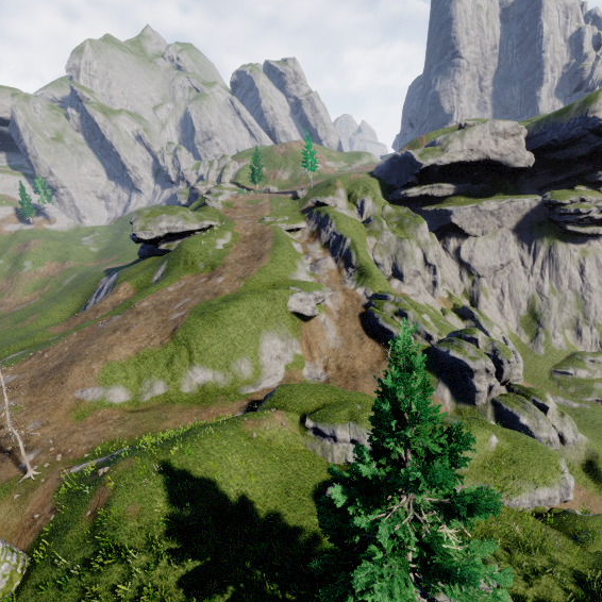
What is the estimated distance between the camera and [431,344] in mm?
34586

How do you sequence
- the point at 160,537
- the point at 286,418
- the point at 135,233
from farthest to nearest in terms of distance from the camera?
the point at 135,233 → the point at 286,418 → the point at 160,537

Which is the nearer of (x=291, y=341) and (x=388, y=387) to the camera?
(x=388, y=387)

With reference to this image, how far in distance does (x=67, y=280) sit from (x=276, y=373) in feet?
207

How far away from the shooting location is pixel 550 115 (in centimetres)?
5951

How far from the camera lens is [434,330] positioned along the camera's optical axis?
3470 cm

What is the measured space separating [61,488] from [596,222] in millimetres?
78374

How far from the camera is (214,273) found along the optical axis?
4292cm

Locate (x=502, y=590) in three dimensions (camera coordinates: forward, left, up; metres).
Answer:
(10.00, -6.20, -8.91)

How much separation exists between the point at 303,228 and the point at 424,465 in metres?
52.4

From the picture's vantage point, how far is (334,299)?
137ft

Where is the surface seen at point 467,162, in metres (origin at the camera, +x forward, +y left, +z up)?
(58.87, -29.08, 24.14)

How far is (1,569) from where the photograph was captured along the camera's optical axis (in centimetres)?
1471

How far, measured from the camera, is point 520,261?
60.0 metres

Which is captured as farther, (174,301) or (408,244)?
(408,244)

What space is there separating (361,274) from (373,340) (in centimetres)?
1086

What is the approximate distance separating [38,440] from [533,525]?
1201 inches

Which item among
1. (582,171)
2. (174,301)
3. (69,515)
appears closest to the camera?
(69,515)

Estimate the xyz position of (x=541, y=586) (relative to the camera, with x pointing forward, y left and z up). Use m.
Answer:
(13.19, -9.81, -11.63)

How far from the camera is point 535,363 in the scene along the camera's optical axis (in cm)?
5381

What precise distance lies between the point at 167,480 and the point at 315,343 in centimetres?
2085

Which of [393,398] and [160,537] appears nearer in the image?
[393,398]

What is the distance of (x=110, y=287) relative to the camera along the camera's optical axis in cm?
5570
